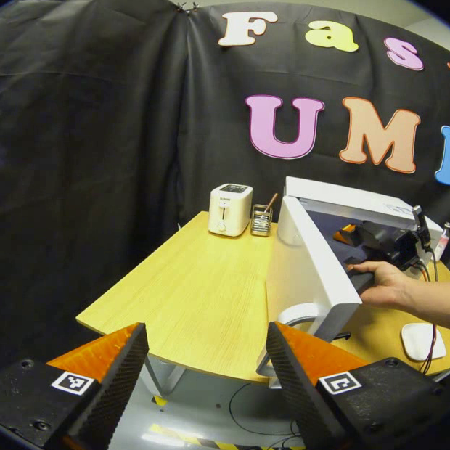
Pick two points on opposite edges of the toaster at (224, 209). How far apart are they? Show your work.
Physical size ~ 13.6 cm
Edges: (209, 208), (249, 211)
Apparent size = sqrt((249 - 209)**2 + (211 - 208)**2) = 40 px
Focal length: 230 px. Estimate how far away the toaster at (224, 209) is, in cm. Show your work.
Distance = focal length * physical size / apparent size = 230 * 13.6 / 40 = 78.2 cm
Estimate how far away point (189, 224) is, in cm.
87.1
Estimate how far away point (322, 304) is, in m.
0.176
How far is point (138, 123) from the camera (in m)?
0.658
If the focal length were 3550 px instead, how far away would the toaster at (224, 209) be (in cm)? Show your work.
Distance = focal length * physical size / apparent size = 3550 * 13.6 / 40 = 1207.0 cm
